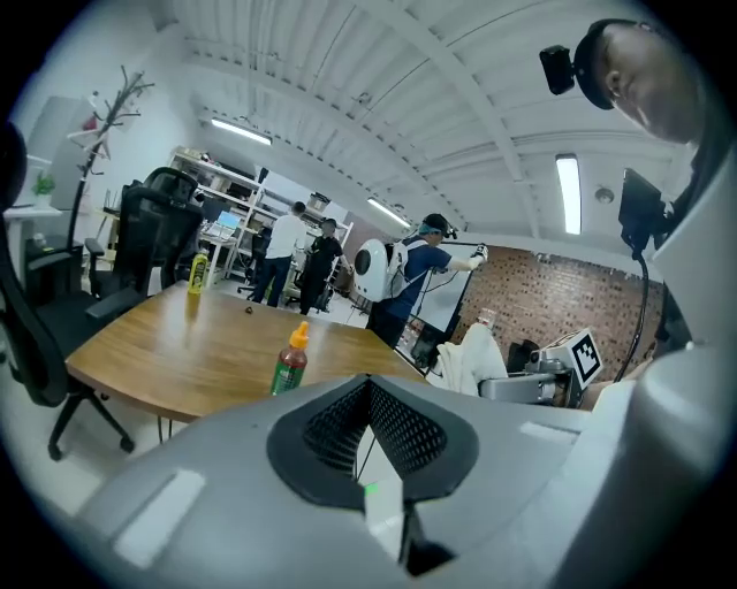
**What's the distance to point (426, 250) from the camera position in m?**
~1.13 m

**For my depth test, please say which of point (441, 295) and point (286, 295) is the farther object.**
point (286, 295)

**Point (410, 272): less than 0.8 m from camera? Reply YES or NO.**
NO

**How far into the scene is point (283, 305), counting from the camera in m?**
~2.86 m

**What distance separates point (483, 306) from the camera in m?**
~2.73 m

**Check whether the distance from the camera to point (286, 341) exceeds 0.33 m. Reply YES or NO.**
YES

